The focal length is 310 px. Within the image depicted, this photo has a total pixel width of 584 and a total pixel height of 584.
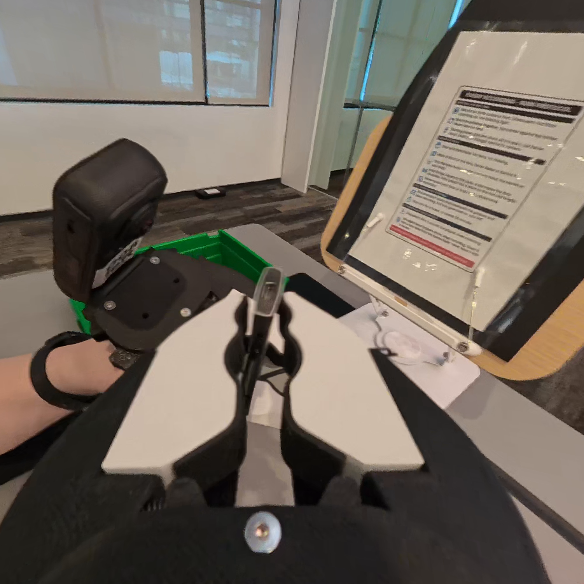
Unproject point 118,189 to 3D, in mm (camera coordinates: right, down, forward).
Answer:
(-66, -38, 117)

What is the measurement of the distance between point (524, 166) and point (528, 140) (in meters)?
0.025

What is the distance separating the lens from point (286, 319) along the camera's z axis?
12.2 centimetres

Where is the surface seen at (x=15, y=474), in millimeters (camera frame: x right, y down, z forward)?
(-299, 199, 301)

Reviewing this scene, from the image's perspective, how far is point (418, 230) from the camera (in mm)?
431

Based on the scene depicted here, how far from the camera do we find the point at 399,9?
3923mm

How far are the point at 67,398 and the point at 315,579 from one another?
0.276 meters

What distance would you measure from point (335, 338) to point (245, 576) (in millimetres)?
67

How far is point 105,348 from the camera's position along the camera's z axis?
0.723 ft

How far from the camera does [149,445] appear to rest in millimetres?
63

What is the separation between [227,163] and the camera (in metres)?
3.236

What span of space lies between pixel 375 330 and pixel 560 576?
36.6cm

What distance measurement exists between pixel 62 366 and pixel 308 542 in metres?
0.263

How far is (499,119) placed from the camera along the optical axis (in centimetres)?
37.6

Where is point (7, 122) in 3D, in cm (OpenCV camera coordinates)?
(-187.5, -109.8, 199.1)

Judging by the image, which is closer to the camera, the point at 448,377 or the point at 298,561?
the point at 298,561

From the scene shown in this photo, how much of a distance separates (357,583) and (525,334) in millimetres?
392

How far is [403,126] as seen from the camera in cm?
44.7

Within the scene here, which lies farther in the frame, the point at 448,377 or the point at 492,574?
the point at 448,377

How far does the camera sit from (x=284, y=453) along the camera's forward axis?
0.248 feet
